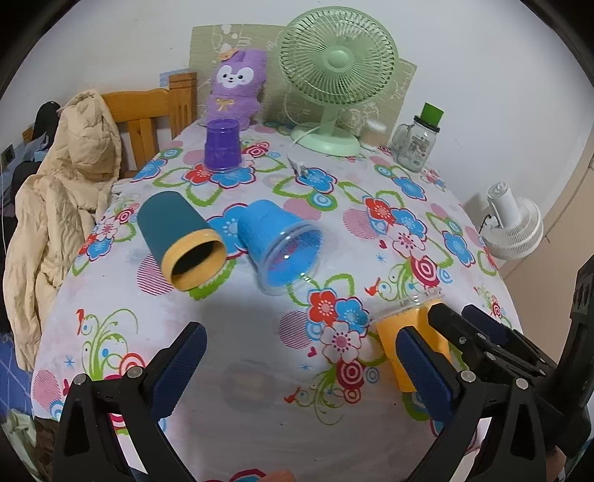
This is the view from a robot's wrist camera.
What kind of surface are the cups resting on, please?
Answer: A table with a floral cover
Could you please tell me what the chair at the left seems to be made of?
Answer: Wood
What's the camera's distance to the purple plush toy at x=233, y=88? (in cm)
Answer: 39.1 centimeters
How long would a straight line from the small white container at x=373, y=135 to the purple cup at x=222, y=145 be? (in cm)
Answer: 38.6 centimeters
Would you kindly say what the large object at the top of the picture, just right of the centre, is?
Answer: It is a light green electric fan.
What distance separates the surface at x=303, y=238 from the camera? (in cm)
Answer: 24.2 centimeters
